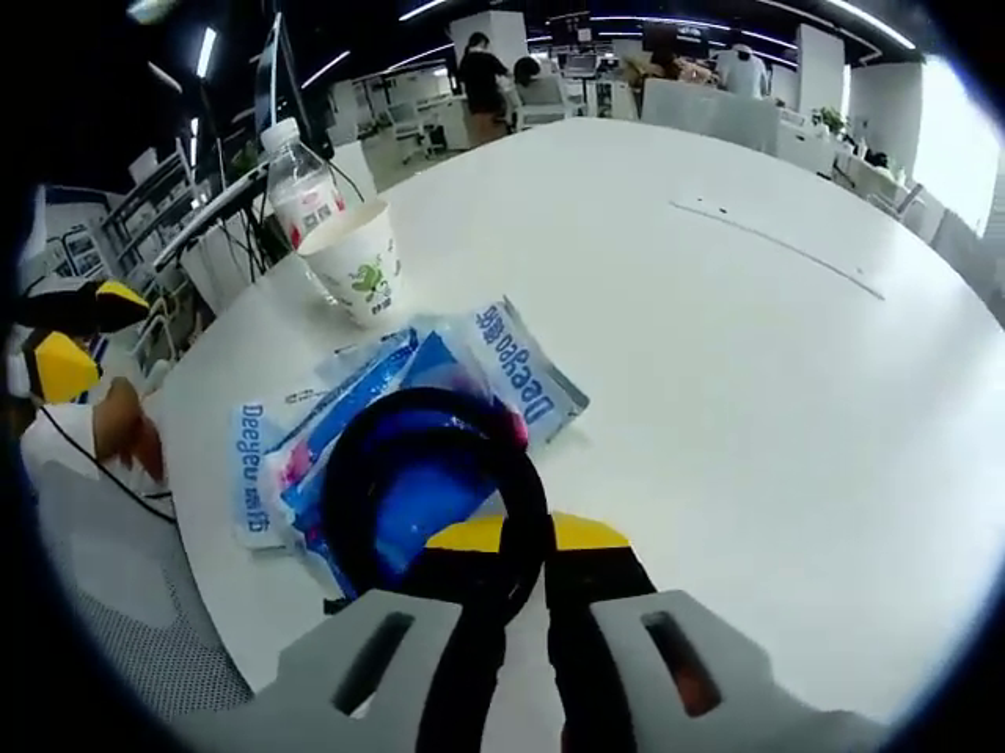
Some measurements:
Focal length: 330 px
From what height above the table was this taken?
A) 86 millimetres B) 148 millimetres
B)
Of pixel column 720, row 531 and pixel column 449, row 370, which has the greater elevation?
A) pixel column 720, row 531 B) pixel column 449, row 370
B)
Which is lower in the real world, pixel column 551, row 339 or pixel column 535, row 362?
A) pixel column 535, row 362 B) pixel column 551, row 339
B)
